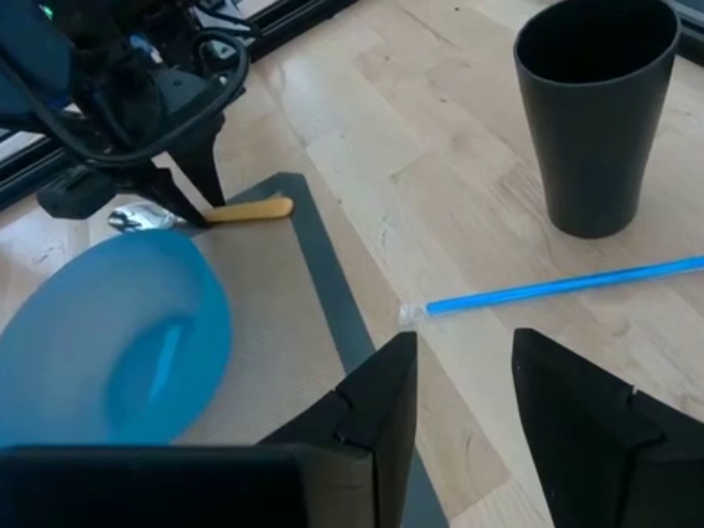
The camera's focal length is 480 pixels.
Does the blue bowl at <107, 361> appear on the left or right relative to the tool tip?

left

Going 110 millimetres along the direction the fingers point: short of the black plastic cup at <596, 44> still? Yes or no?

yes

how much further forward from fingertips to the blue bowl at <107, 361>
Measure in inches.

8.8 inches

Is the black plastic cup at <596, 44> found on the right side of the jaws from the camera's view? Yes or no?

yes

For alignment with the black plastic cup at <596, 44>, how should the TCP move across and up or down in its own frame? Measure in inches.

right 3.5 inches and up 3.1 inches

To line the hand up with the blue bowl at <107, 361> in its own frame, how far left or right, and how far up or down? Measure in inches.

left 10.0 inches and down 5.6 inches

